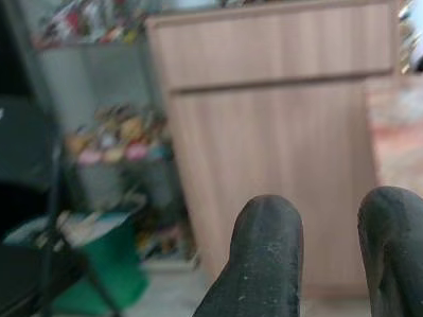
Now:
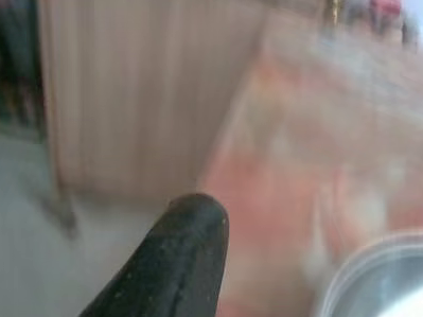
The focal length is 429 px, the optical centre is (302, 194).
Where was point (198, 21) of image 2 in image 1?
[297, 120]
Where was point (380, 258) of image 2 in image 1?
out of view
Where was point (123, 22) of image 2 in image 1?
[239, 142]
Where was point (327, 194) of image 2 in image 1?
out of view
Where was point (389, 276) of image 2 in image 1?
out of view
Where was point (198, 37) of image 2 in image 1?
[301, 132]
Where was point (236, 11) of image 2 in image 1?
[326, 100]
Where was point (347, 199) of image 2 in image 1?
out of view
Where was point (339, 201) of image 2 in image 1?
out of view
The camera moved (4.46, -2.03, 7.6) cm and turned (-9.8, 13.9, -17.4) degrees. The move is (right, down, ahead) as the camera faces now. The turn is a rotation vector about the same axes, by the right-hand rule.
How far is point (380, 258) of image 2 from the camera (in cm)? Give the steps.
Same point in image 1: out of view, so can't triangulate
Depth ≈ 20.2 cm
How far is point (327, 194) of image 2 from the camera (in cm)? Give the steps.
Same point in image 1: out of view, so can't triangulate
Depth ≈ 29.6 cm
